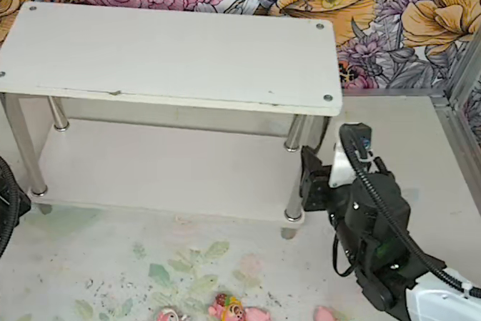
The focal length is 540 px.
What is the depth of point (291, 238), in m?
1.003
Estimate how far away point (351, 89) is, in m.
1.278
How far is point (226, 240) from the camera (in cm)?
99.2
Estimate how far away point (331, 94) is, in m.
0.748
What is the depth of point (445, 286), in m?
0.589
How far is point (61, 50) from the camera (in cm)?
81.1
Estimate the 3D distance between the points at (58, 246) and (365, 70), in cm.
77.9
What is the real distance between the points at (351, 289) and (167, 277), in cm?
32.2
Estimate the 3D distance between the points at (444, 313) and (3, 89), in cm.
62.1
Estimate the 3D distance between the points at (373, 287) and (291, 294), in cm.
30.4
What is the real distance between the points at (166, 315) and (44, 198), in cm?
30.5
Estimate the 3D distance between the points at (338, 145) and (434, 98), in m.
0.664
